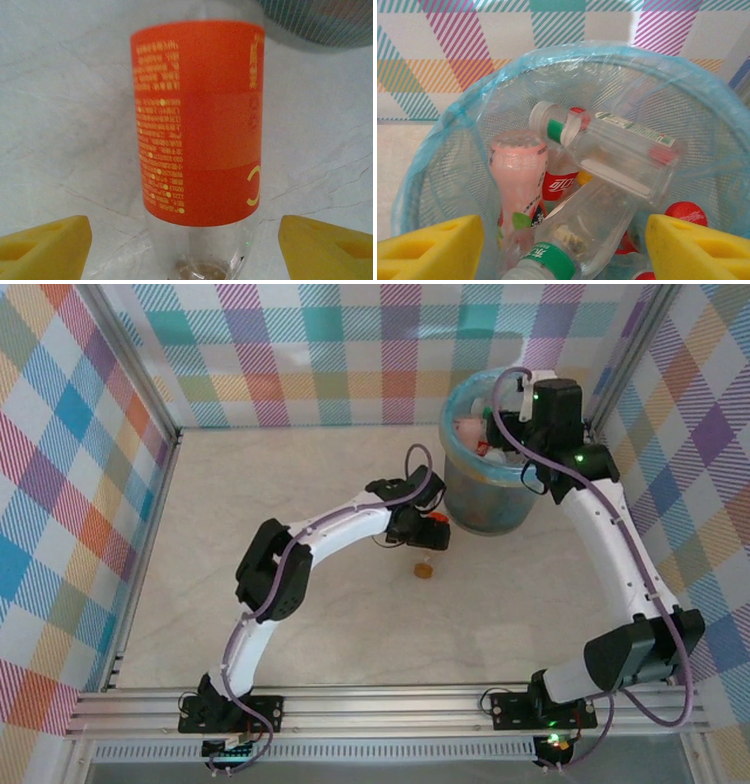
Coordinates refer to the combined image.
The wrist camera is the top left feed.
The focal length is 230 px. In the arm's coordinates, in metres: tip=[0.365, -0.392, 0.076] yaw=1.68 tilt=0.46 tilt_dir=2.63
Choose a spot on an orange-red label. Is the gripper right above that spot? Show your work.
Orange-red label: pixel (198, 122)
Going straight down, the gripper lands at: (185, 227)
Error right in the image: about 0.003 m
Error up in the image: about 0.042 m
Image right, in the arm's axes = (cos(yaw), sin(yaw)) = (cos(1.68), sin(1.68)) = (-0.109, 0.994)
Image up, in the arm's axes = (-sin(yaw), cos(yaw)) = (-0.994, -0.109)
Move = error right * image right + error up * image up = 0.003 * (-0.109, 0.994) + 0.042 * (-0.994, -0.109) = (-0.042, -0.002) m
Goal = tip + move = (0.365, -0.392) + (-0.042, -0.002) = (0.323, -0.394) m
Length of the move = sqrt((-0.042)^2 + (-0.002)^2) = 0.042 m
Lined up (within 0.02 m)? 0.042 >= 0.02, so no
